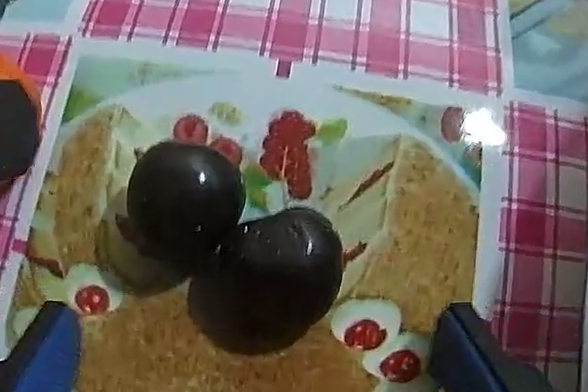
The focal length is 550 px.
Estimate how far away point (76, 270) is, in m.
0.13
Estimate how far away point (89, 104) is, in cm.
14.5
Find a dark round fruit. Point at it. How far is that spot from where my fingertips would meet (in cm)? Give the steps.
Where the fingertips would meet: pixel (257, 316), depth ≈ 12.9 cm
Dark round fruit: pixel (182, 192), depth ≈ 11.6 cm
Forward = object depth - fingertip depth = 11.6 - 12.9 = -1.3 cm
Right of the fingertips ≈ -1.6 cm
Down from the fingertips ≈ -3.0 cm
Distance = √(forward² + right² + down²) = √((-1.3)² + (-1.6)² + (-3.0)²) = 3.6 cm
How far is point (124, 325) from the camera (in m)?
0.12
